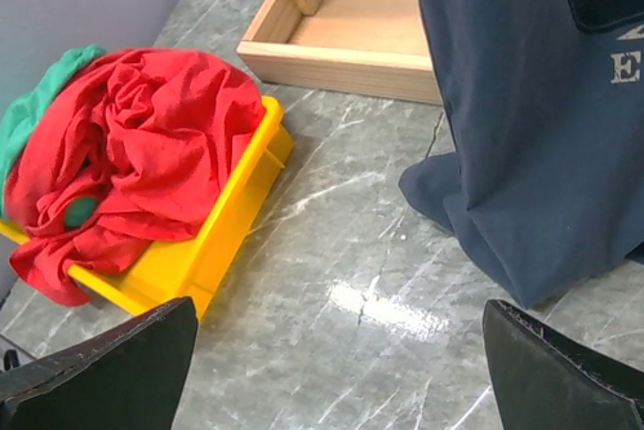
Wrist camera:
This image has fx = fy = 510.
What is the separation between the fingertips and the navy cloth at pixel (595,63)? Answer: Around 0.250m.
